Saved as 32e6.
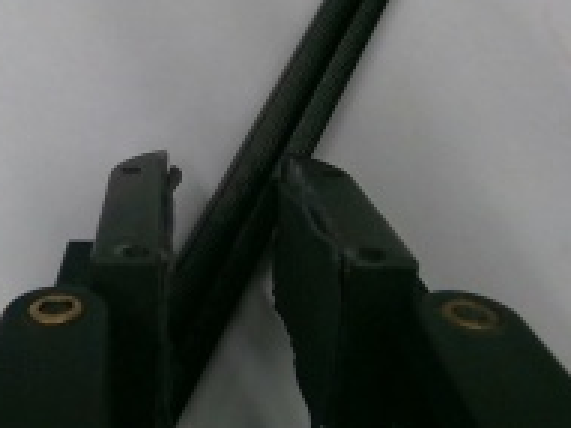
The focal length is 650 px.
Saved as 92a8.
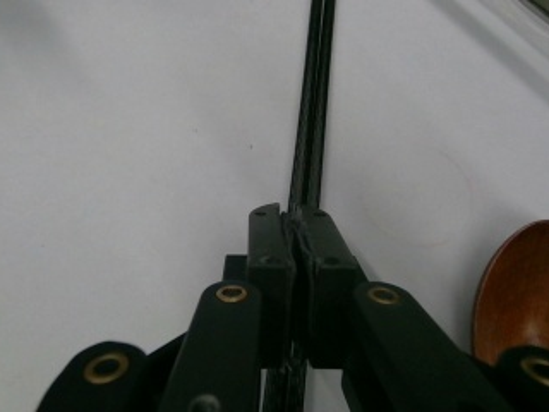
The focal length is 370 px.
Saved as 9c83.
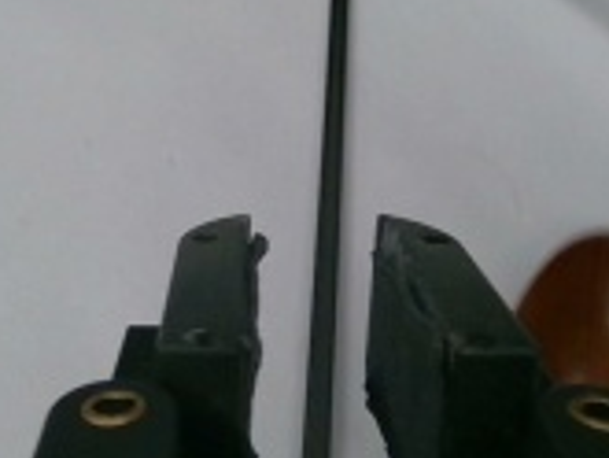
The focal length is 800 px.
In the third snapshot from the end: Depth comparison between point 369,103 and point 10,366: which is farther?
Point 369,103.
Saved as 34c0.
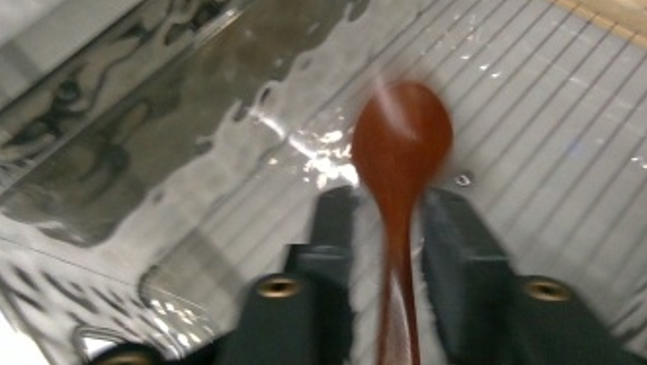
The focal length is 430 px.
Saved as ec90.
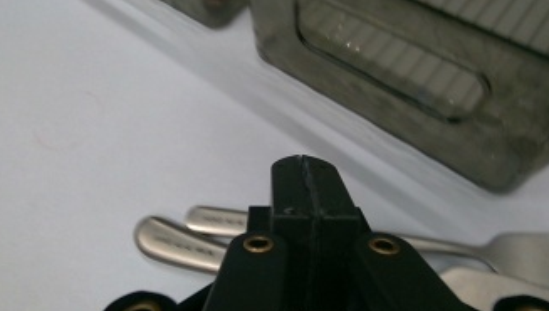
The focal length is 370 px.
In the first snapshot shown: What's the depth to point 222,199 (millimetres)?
Around 100 mm.
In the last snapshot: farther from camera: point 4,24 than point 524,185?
Yep.
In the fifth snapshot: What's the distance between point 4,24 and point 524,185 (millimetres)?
Around 326 mm.
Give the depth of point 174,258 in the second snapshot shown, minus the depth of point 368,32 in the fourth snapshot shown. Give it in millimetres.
-95 mm.
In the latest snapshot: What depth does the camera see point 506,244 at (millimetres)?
Around 156 mm.
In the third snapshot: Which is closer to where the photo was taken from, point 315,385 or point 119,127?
Point 315,385.
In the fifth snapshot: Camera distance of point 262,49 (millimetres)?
Around 202 mm.
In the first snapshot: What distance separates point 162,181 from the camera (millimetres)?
Around 88 mm.
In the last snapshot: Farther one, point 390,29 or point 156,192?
Point 156,192.
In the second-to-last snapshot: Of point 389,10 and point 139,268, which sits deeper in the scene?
Point 389,10.
